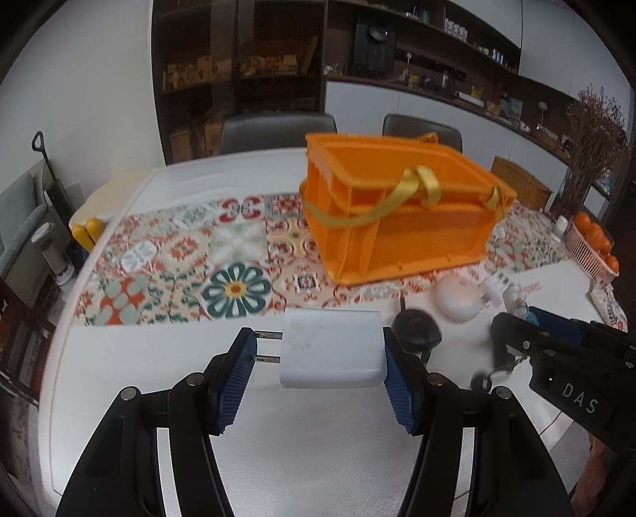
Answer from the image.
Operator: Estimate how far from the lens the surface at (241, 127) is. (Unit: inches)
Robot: Approx. 25.4 in.
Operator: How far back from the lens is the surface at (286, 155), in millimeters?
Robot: Approx. 661 mm.
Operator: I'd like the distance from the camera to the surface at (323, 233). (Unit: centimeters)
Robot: Approx. 31.8 cm.
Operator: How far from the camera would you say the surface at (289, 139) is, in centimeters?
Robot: Approx. 69.4 cm.
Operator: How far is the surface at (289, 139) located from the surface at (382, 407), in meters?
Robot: Approx. 0.749 m.
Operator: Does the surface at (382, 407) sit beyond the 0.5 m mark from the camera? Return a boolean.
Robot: False
